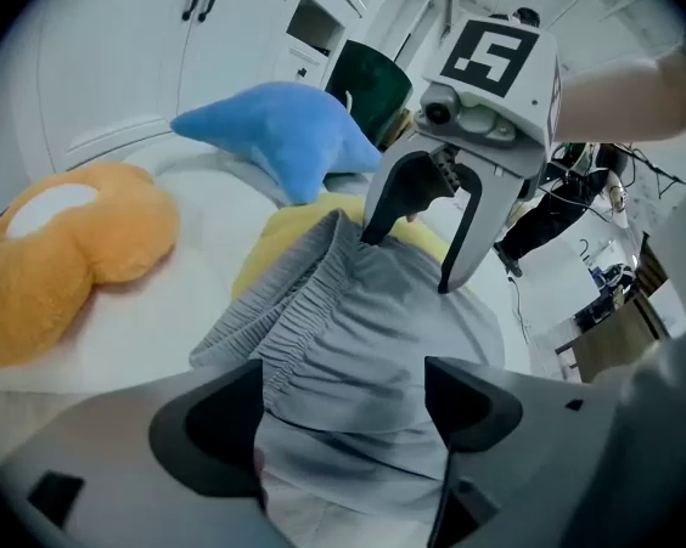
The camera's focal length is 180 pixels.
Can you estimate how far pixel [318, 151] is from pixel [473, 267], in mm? My estimate is 246 mm.
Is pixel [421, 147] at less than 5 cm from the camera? No.
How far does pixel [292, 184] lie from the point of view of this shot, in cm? Approximately 22.9 cm.
